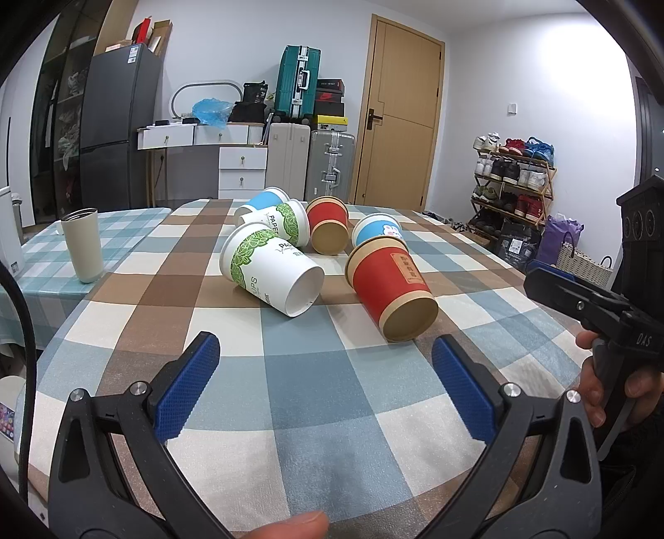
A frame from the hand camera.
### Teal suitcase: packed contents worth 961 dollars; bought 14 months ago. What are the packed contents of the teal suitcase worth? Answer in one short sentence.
The packed contents of the teal suitcase are worth 961 dollars.

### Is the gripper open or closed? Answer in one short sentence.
The gripper is open.

### What's the distance to pixel column 254, row 120 from the camera position (m)? Roughly is fine. Just the number.
1.8

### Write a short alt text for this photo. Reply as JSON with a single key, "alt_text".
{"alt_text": "Paper cups lying on a checkered tablecloth in front of a gripper, with suitcases, a door and a shoe rack in the background."}

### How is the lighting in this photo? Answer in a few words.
Bright and fairly even indoors.

